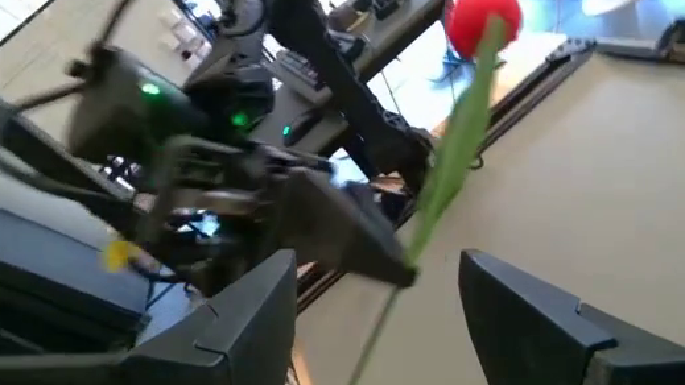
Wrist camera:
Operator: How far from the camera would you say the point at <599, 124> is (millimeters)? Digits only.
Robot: 630
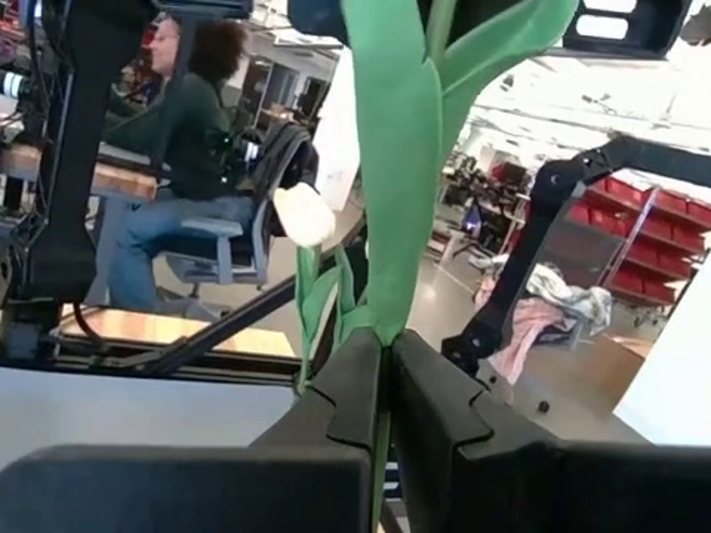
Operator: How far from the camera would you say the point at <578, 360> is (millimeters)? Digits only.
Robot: 3783
